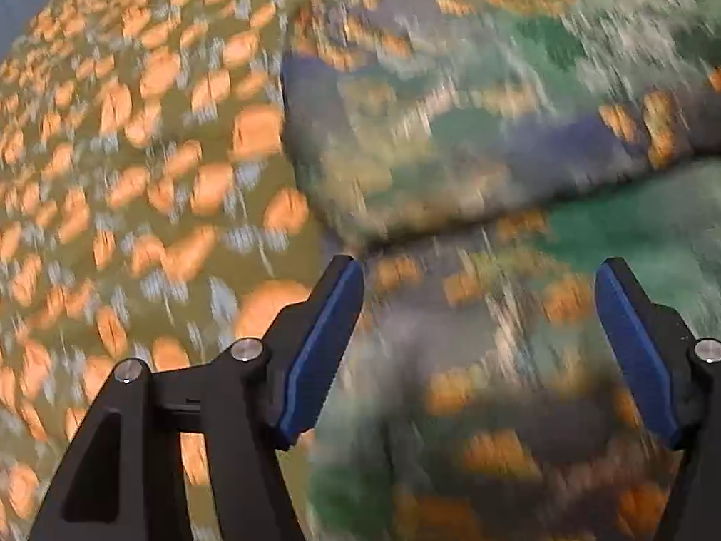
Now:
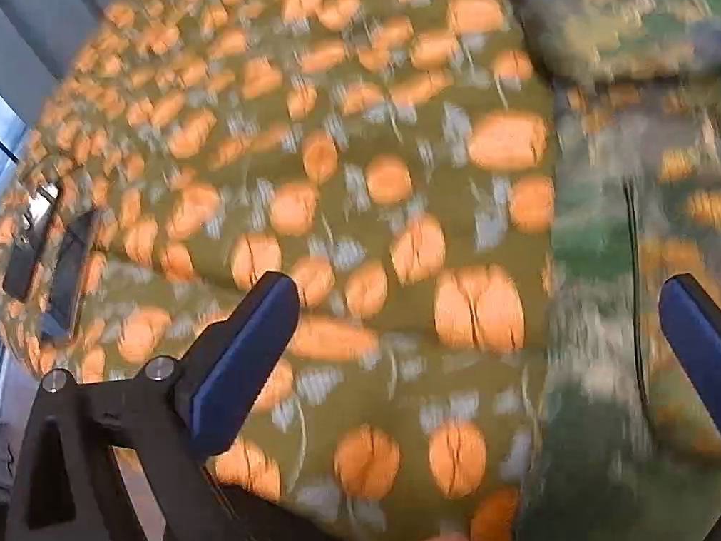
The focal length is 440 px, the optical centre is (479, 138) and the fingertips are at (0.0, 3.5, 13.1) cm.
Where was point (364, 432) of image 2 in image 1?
out of view
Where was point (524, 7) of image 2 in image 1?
[287, 124]
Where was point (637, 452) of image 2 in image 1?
out of view
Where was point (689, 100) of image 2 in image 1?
[492, 266]
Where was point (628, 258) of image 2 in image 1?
[383, 519]
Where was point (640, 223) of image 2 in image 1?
[396, 477]
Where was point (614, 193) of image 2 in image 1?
[368, 431]
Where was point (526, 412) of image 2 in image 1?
out of view
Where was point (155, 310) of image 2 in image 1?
[27, 468]
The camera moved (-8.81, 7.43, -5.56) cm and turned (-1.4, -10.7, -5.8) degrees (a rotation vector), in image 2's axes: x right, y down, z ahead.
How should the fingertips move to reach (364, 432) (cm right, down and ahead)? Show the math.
Match in image 1: out of view, so can't triangulate
Depth: about 14.6 cm
Right of the camera: about -4.7 cm
Down from the camera: about 12.0 cm
Offset = (right, down, depth) - fingertips = (-4.7, 12.0, 14.6) - (0.0, 3.5, 13.1) = (-4.7, 8.5, 1.5) cm
Between the fingers? no
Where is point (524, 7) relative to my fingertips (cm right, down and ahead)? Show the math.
Match in image 1: (287, 124)
Lens distortion: small
Without the rotation = (287, 124) rotated by (1.4, 10.7, 5.8) degrees = (381, 100)
Shift in x = 381 - 524 = -143 px
Pixels from centre = 381 - 479 = -98 px
Depth = (focal length * move right - pixels from centre * move ahead) / shift = (440 * (-8.81) - (-98) * (-5.56)) / (-143) = (-3876.4 - 544.88) / (-143) = -4421.28 / (-143) = 30.9 cm
Right of the camera: about 3.3 cm
Down from the camera: about -9.6 cm
Offset = (right, down, depth) - fingertips = (3.3, -9.6, 30.9) - (0.0, 3.5, 13.1) = (3.3, -13.1, 17.8) cm
Between the fingers? no
